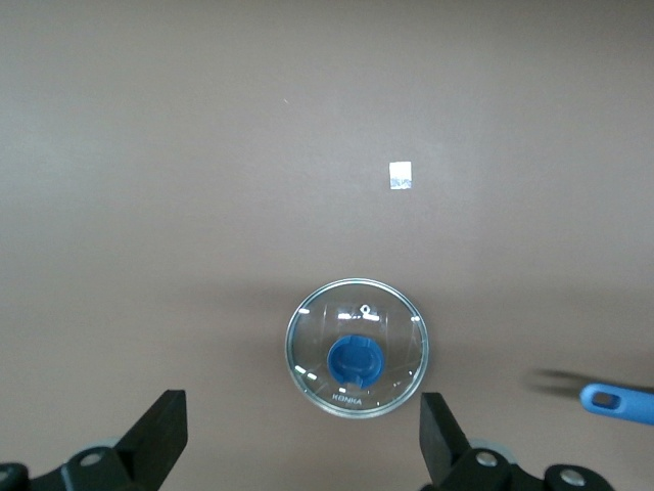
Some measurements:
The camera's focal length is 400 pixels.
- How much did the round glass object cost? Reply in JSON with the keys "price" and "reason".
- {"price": null, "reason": "I can't tell what it cost from the photo, as no price is visible."}
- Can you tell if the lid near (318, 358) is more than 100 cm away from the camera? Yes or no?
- no
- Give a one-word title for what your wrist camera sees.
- Lid
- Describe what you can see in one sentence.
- A round clear lid with a blue knob lies on a plain greyish surface between two black gripper fingers, with a small pale tag beyond it and a blue handle reaching in from the right edge.
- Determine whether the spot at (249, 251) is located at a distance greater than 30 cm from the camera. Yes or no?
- yes
